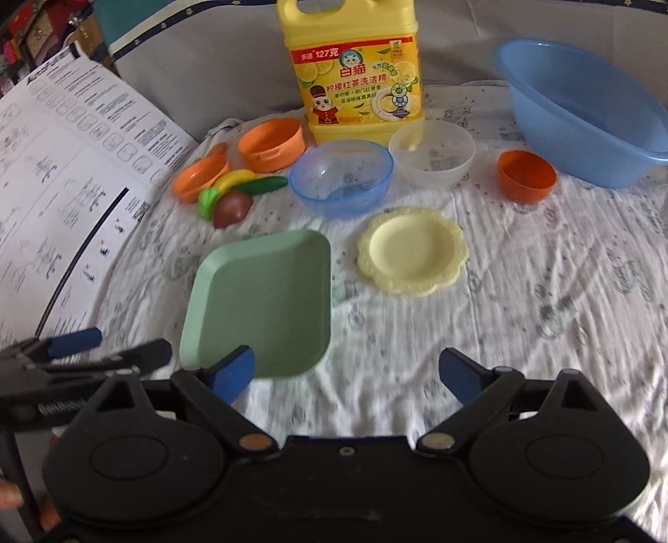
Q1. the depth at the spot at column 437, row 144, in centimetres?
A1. 34.3 centimetres

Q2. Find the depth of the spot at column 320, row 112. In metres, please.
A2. 0.344 metres

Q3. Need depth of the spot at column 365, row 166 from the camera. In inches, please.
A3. 13.2 inches

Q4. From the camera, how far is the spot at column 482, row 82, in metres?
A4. 0.374 metres

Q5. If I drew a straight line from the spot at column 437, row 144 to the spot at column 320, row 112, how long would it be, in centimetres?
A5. 14.9 centimetres

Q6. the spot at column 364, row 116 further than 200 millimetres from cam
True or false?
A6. true

